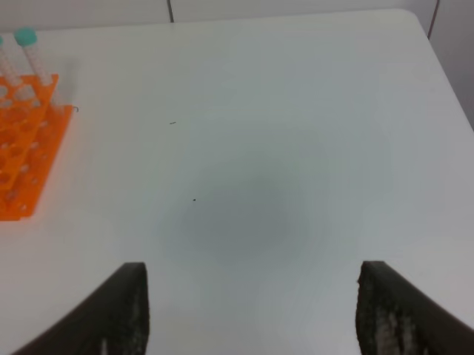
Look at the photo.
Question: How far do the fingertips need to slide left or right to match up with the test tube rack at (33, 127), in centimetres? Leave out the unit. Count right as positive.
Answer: -21.2

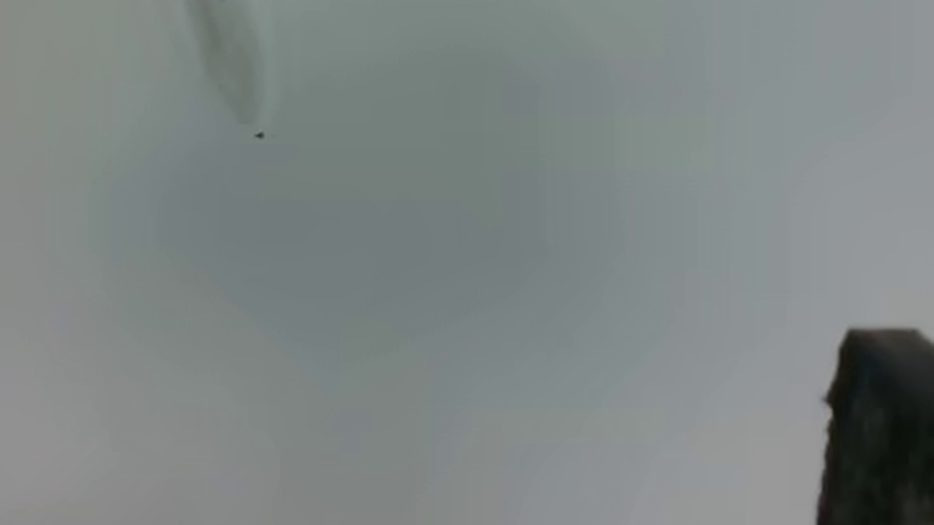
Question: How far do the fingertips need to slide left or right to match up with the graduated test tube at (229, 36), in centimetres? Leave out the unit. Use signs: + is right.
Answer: -3.7

